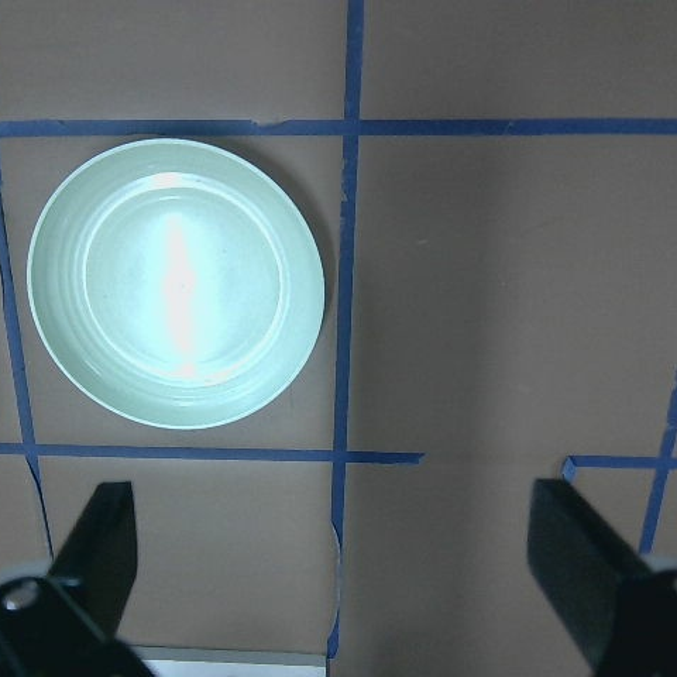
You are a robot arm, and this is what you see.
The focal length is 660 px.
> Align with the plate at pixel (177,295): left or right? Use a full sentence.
With respect to the fingers, the plate at pixel (177,295) is located on the left.
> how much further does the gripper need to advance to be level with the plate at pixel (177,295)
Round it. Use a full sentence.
Looking down the gripper's axis, the fingertips are behind the plate at pixel (177,295) by 30 cm.
